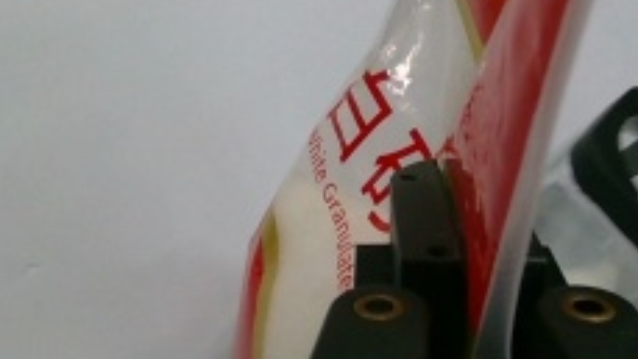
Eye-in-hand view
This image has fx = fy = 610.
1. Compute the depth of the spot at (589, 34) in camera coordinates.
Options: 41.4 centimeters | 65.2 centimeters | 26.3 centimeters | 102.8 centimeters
41.4 centimeters
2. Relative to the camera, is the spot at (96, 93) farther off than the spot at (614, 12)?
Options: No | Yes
No
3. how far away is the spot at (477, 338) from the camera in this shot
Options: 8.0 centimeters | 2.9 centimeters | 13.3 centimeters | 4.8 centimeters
8.0 centimeters
